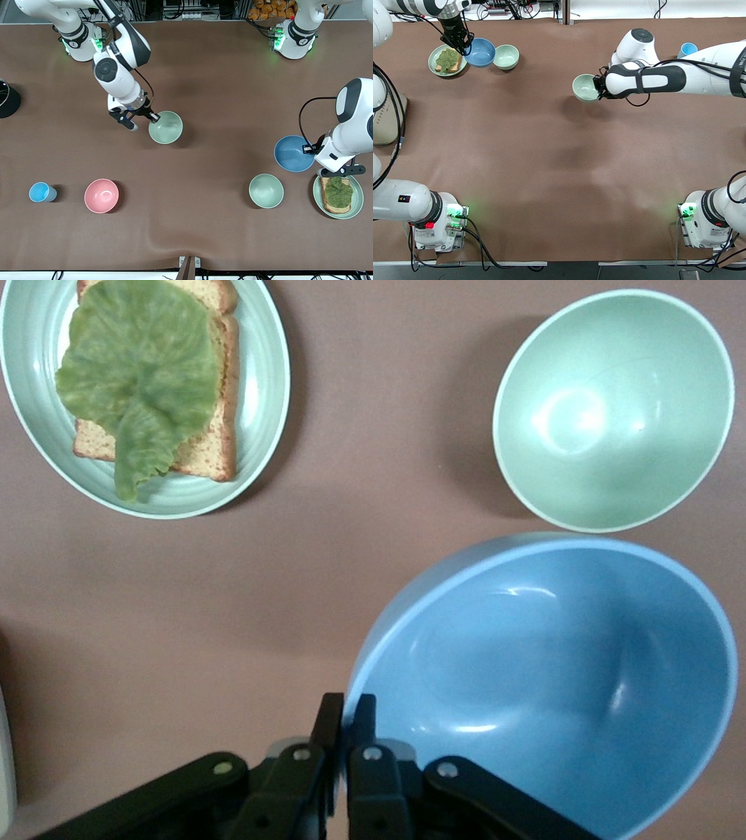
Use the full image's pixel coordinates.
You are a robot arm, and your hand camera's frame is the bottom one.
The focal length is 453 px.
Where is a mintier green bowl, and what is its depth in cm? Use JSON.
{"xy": [612, 408], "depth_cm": 30.3}
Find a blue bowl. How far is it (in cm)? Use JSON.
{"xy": [560, 678], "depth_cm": 18.9}
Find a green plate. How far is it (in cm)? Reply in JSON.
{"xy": [275, 385], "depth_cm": 30.9}
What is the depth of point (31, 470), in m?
0.35
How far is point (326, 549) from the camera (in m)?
0.35
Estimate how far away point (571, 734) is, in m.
0.19
